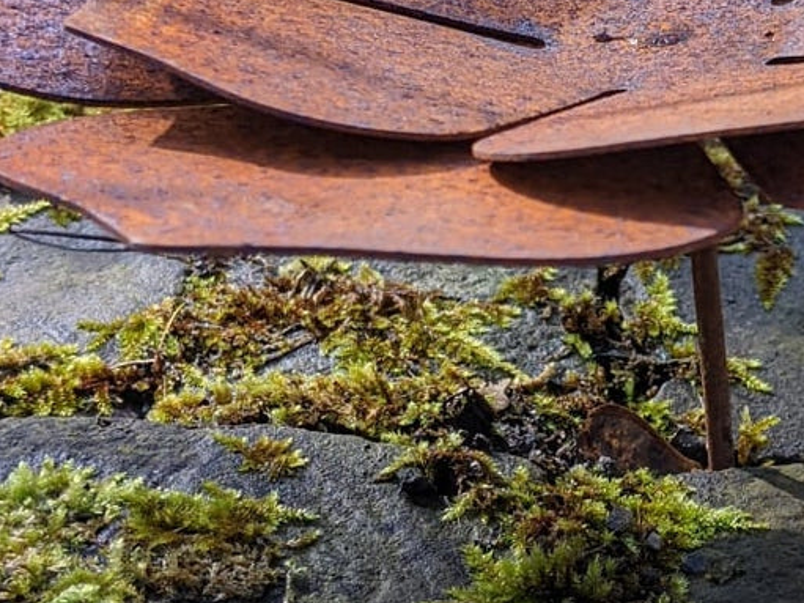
depth of the rusted petal at pixel (359, 194)
That's 12.3 inches.

